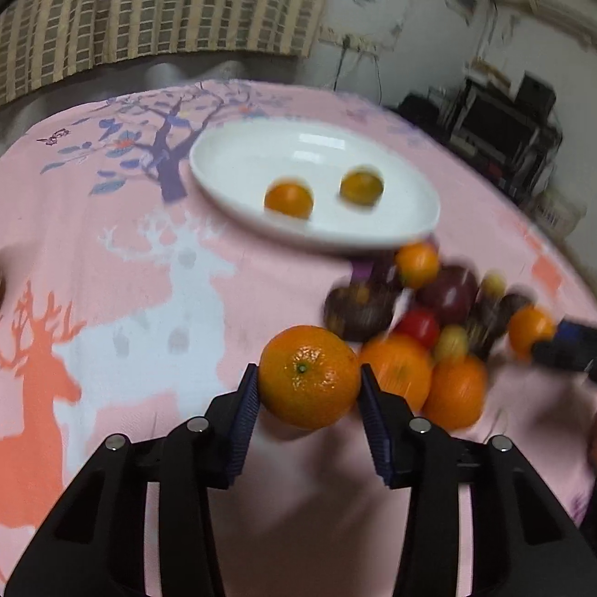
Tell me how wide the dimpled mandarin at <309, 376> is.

40 mm.

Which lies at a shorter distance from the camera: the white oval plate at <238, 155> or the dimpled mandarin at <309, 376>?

The dimpled mandarin.

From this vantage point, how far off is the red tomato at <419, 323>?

160 mm.

